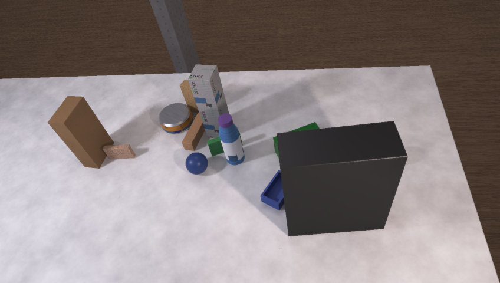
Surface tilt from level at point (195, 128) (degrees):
1
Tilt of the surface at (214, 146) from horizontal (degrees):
90
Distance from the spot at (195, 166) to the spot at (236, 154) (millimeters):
94
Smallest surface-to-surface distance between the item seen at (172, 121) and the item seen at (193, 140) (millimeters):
15
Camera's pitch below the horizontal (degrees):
49
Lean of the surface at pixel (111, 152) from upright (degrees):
0
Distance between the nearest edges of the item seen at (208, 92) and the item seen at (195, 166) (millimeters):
73
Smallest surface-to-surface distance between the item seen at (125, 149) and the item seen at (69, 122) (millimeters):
12
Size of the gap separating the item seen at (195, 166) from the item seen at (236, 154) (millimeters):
42
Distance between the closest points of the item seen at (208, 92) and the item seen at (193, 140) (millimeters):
13
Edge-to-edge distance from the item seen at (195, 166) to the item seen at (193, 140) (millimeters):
35
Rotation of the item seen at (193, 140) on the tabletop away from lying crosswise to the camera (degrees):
72
